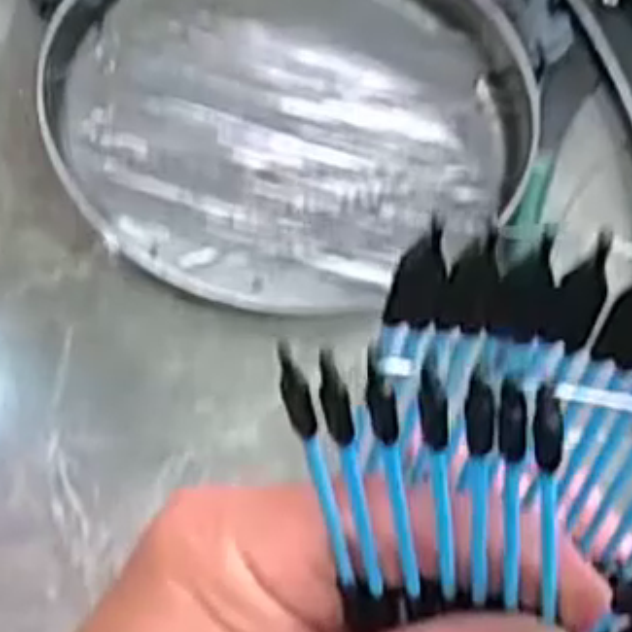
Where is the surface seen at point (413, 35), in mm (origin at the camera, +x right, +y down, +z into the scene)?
(29, -84, 396)

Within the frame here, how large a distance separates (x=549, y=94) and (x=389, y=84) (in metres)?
0.049

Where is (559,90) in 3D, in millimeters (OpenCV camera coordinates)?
(74, -68, 399)

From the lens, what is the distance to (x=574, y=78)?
400 millimetres

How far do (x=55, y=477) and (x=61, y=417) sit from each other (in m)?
0.017

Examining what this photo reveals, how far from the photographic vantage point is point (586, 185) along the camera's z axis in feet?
1.302

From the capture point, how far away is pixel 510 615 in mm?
218

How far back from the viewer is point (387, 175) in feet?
1.250

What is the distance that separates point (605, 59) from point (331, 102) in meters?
0.083

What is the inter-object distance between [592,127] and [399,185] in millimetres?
66

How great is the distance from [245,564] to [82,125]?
0.195 metres

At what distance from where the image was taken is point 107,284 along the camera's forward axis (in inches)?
14.80

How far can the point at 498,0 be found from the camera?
1.223 feet

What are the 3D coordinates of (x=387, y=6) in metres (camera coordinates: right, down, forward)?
(0.022, -0.093, 0.398)

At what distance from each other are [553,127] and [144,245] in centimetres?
12.9

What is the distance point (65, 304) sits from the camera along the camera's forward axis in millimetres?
375

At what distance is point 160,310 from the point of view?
37.4 centimetres

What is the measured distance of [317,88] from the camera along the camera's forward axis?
0.394 meters
